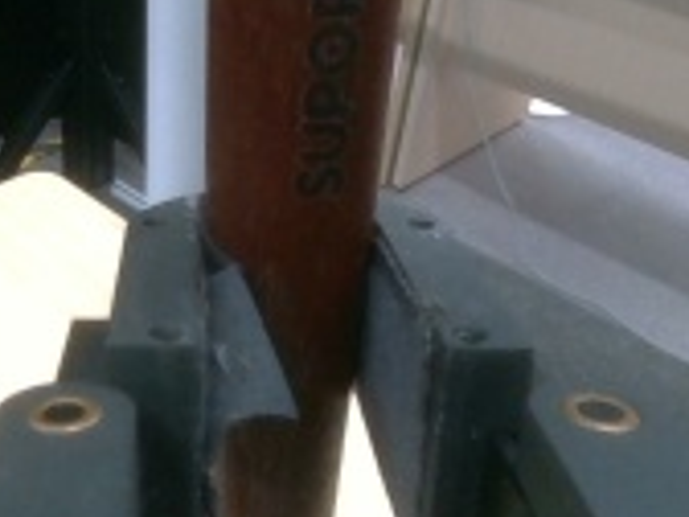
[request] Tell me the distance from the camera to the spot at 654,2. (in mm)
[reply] 1607
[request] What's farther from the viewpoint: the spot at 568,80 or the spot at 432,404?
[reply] spot at 568,80
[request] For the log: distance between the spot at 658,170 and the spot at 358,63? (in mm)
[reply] 2440
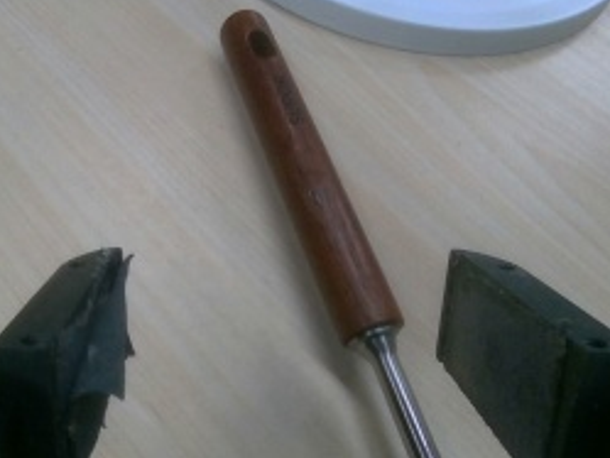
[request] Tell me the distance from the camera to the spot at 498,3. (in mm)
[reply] 225
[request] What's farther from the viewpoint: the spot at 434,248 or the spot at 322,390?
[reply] spot at 434,248
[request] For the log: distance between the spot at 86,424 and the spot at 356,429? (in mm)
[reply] 84
